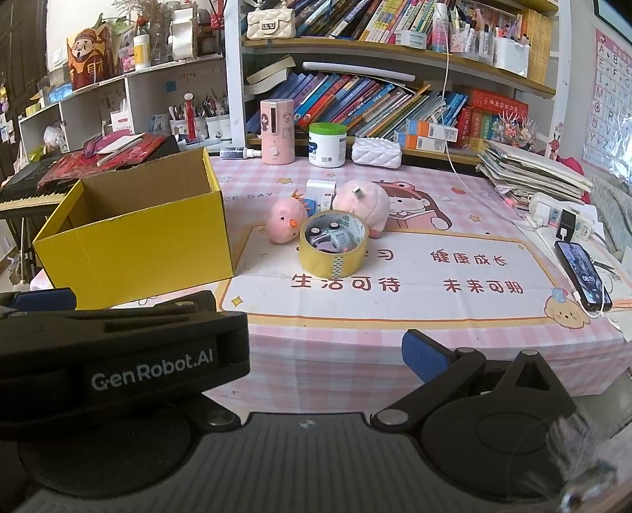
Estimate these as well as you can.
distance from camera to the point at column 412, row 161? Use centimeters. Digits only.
75.6

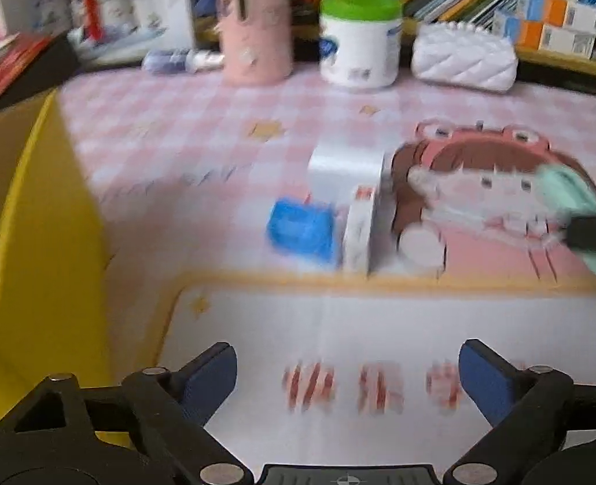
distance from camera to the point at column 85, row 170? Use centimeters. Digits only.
38.8

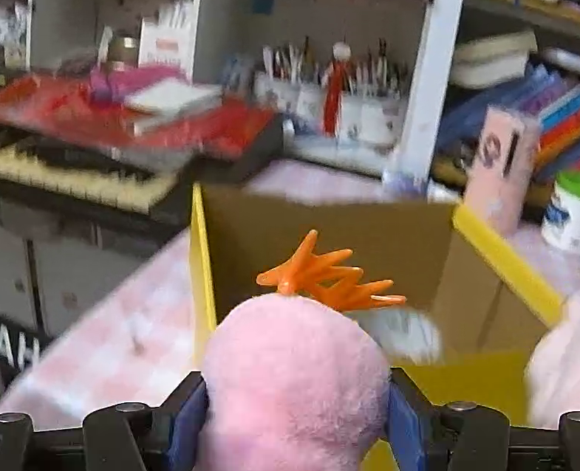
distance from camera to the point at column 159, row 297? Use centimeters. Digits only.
49.2

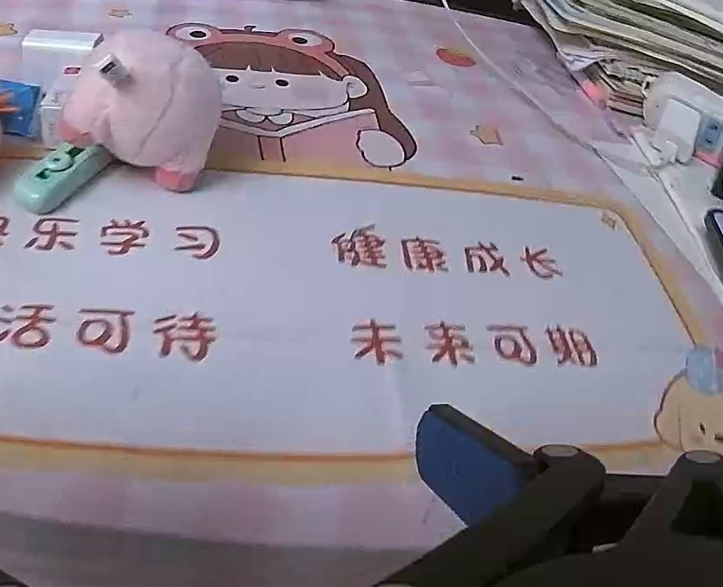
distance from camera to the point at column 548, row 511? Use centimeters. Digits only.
8.1

